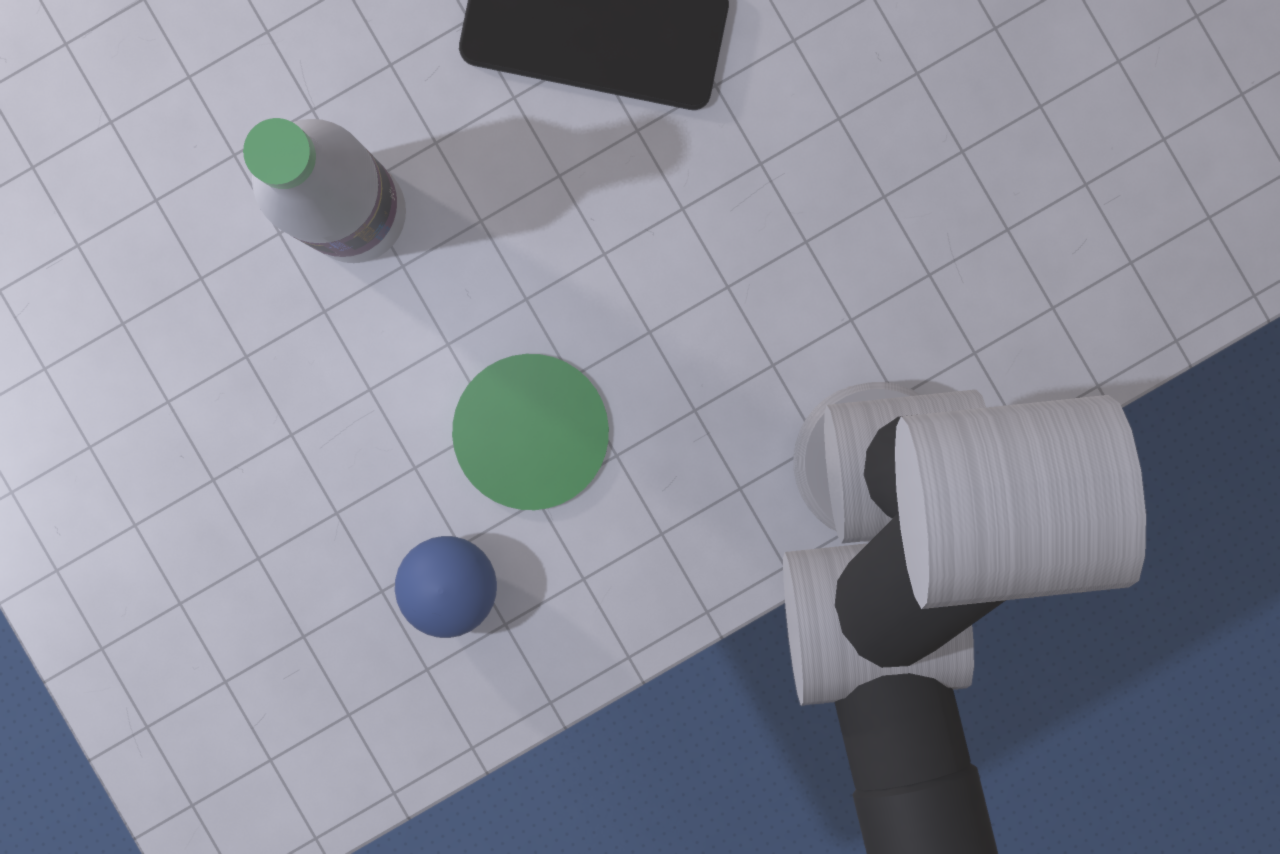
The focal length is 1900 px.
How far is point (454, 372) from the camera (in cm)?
108.7
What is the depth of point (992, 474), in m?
0.642
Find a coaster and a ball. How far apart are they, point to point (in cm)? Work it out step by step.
Coaster: pixel (530, 431), depth ≈ 108.3 cm
Ball: pixel (445, 586), depth ≈ 103.0 cm
Offset in the image plane ≈ 9.4 cm
Depth offset = 108.3 - 103.0 = 5.3 cm
Distance = √(offset in the image plane² + depth offset²) = √(9.4² + 5.3²) = 10.8 cm
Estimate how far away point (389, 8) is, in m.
1.087
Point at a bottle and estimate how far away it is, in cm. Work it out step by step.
Location: (324, 188)
Opposite edges: (280, 228), (363, 146)
Size in the image = √((363 - 280)² + (228 - 146)²) = 117 px
Actual size ≈ 5.8 cm
Depth = focal length · actual size / size in the image = 1900 · 5.8 / 117 = 94.2 cm
